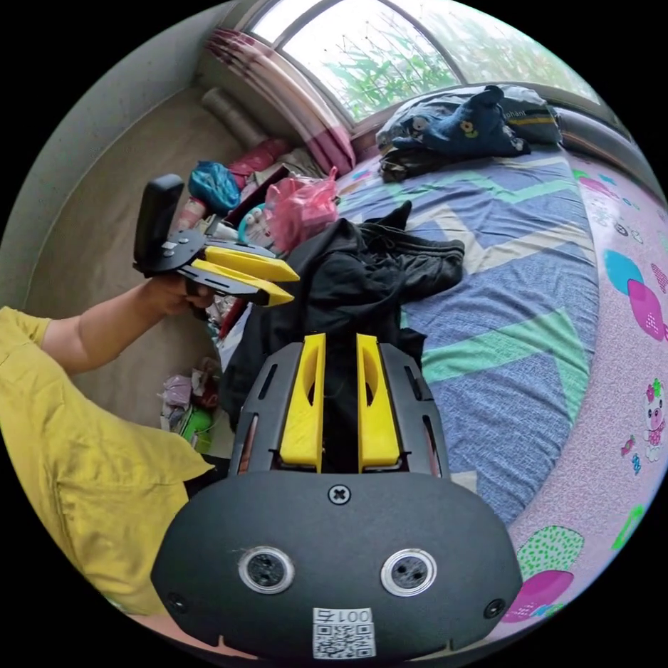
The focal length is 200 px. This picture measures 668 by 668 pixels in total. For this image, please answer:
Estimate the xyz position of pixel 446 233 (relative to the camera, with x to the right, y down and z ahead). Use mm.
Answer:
(227, -205, 341)

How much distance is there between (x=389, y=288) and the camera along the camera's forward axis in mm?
257

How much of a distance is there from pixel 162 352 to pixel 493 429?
2.360 meters

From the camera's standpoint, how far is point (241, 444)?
0.199 ft

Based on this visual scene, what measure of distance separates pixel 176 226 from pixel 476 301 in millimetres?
1789

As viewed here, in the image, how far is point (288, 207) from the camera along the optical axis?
67.2 centimetres

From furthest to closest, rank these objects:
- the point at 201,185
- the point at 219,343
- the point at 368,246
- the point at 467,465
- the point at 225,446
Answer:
the point at 225,446 → the point at 201,185 → the point at 219,343 → the point at 368,246 → the point at 467,465

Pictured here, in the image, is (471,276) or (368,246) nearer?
(471,276)

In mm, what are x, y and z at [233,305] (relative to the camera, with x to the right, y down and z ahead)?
(-425, -120, 780)

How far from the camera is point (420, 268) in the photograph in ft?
0.994

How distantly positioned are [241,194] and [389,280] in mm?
1619

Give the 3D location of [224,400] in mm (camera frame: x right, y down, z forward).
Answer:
(-227, 136, 365)

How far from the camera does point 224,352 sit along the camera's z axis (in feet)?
2.165

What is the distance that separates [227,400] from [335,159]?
173.8 centimetres

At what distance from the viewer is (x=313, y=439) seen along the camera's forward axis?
63 mm

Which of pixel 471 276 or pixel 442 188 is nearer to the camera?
pixel 471 276

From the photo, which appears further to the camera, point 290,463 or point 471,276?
point 471,276

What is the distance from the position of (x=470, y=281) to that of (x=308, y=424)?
0.314 m

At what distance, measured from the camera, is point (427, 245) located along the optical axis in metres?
0.317

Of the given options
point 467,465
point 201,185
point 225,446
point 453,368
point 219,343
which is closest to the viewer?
point 467,465

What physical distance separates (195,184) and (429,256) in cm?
168.2

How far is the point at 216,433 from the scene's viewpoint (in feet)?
5.408

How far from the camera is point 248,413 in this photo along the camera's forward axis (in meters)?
0.071
